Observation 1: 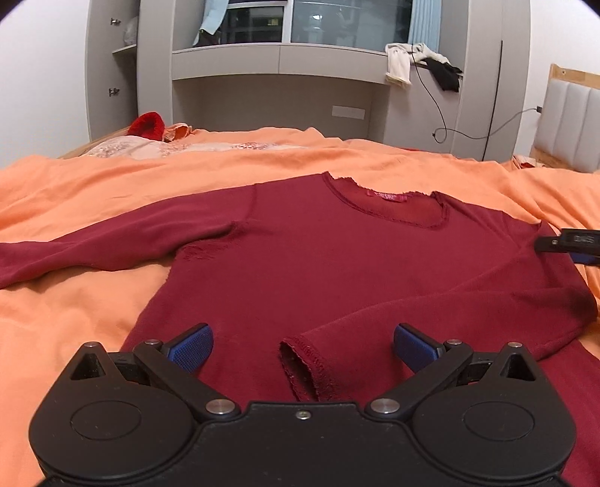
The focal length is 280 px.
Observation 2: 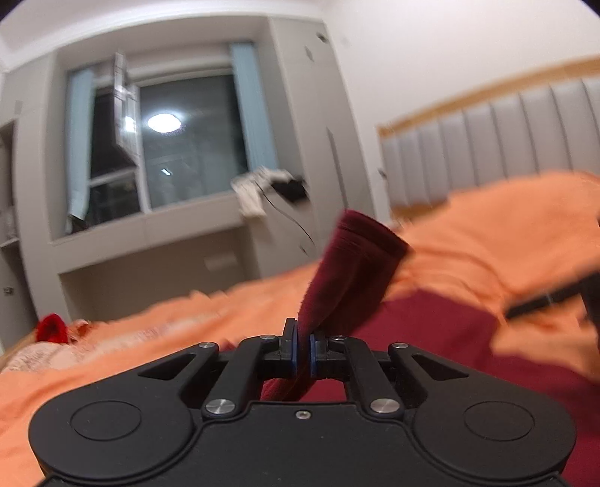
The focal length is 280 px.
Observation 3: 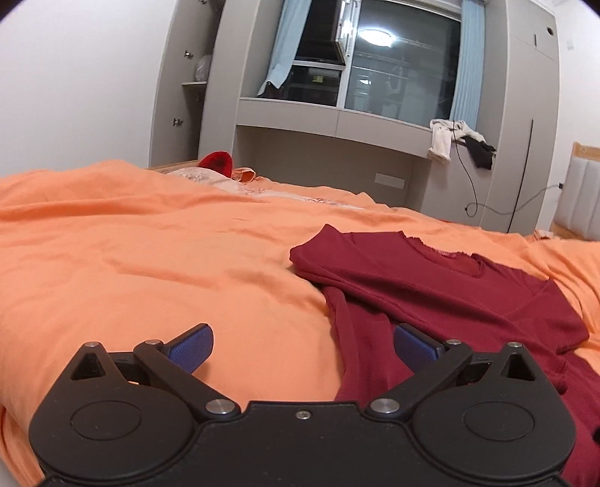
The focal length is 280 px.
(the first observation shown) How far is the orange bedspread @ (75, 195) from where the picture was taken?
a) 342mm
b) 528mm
a
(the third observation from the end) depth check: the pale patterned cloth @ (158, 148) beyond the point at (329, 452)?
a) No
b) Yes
b
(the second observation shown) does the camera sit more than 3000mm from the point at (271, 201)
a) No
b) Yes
a
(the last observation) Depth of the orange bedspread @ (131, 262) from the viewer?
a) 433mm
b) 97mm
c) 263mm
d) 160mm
c
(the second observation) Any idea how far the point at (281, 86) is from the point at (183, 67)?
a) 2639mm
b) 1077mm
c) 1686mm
b
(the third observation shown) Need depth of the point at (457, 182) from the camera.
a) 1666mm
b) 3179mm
a
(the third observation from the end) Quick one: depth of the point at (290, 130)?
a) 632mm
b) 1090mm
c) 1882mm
b
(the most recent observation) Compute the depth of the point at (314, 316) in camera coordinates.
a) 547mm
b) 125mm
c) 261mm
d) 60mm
c
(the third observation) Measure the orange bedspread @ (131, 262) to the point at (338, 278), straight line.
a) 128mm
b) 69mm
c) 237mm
c
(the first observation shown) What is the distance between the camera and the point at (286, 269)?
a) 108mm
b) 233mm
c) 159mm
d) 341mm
b
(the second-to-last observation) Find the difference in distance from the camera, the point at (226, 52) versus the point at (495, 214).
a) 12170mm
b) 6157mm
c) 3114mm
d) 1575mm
d
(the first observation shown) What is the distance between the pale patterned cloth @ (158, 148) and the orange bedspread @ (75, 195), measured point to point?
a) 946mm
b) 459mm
b
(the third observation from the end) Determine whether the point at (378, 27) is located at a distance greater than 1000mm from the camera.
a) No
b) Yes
b
